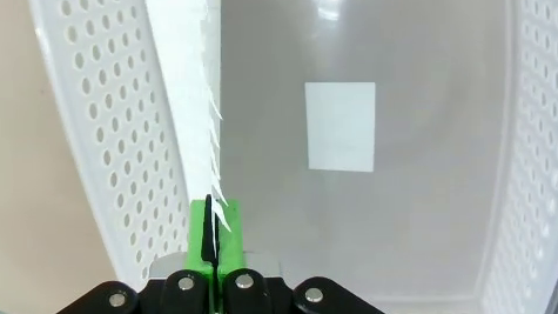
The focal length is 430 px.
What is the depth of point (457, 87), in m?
0.188
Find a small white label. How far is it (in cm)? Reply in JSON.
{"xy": [340, 126], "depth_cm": 21.5}
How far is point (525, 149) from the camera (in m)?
0.167
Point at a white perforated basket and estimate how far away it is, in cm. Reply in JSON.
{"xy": [78, 52], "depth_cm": 17.9}
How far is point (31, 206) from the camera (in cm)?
33.7
